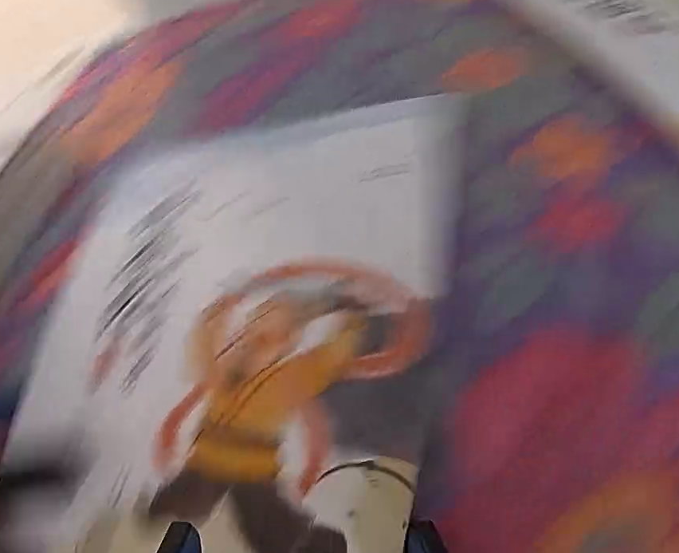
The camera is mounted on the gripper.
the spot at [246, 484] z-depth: 13.3 cm
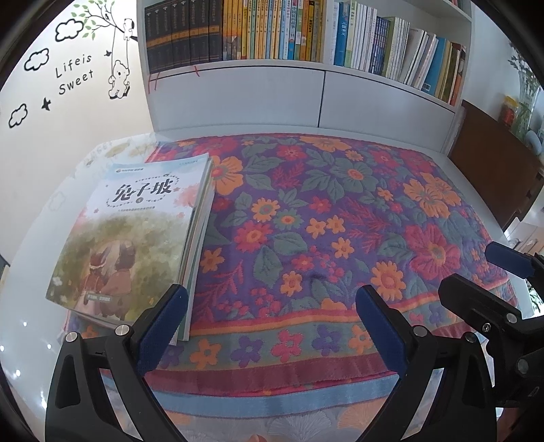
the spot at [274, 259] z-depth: 23.5 cm
